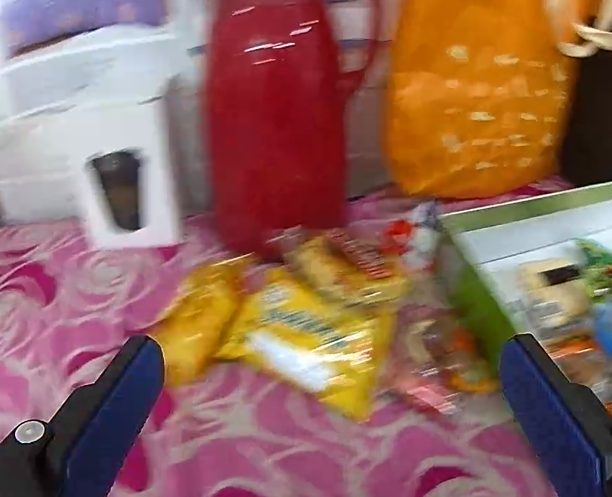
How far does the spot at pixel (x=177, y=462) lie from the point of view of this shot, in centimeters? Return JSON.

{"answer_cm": 24.9}

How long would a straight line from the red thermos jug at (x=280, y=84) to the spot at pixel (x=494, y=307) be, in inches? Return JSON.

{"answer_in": 9.1}

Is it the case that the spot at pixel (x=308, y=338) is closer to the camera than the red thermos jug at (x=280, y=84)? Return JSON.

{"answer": true}

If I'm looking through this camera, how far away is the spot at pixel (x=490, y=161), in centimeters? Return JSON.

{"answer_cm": 42.1}

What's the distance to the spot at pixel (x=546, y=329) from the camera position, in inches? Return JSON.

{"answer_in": 11.4}

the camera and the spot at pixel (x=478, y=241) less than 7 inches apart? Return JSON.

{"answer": false}

